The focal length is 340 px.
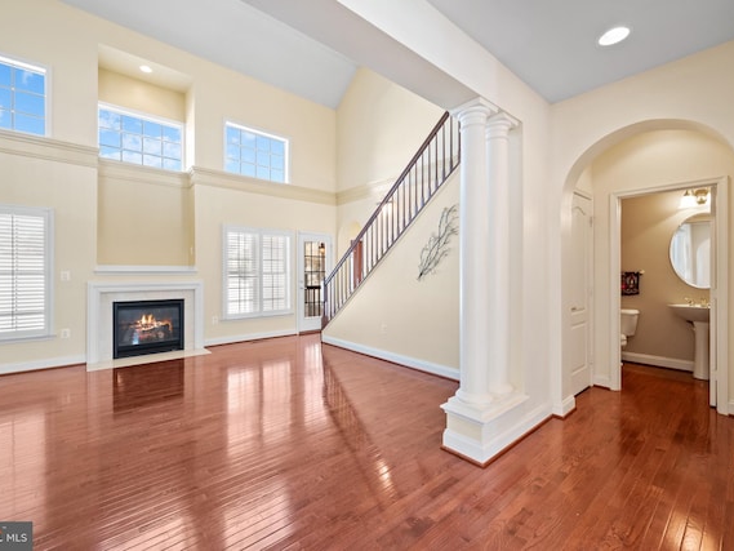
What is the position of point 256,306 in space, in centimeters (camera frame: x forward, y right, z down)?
(659, -216, 60)

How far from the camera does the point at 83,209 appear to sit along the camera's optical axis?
4.78 metres

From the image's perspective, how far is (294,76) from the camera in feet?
23.0

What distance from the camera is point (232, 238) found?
20.6ft

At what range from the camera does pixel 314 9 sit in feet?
5.33

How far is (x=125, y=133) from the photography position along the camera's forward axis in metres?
5.80

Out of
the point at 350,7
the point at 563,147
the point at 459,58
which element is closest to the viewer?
the point at 350,7

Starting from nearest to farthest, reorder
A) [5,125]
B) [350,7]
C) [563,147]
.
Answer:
[350,7], [563,147], [5,125]

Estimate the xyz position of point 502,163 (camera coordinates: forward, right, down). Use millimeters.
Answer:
(2667, 1033, -858)

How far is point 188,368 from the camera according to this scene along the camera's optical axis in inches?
183

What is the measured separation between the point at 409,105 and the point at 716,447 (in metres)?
6.27

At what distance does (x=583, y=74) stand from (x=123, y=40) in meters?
6.44

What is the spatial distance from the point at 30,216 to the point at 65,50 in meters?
2.43

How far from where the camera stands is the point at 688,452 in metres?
2.54

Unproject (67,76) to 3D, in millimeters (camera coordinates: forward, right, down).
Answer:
(4719, -4233, -2806)

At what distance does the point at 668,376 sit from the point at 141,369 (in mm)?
6742

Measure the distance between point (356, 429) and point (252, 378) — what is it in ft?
6.23

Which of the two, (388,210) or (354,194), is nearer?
(388,210)

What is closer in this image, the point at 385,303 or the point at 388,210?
the point at 385,303

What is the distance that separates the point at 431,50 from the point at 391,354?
149 inches

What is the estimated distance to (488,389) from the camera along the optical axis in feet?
8.54

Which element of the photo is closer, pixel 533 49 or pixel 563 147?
pixel 533 49

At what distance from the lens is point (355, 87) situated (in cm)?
769
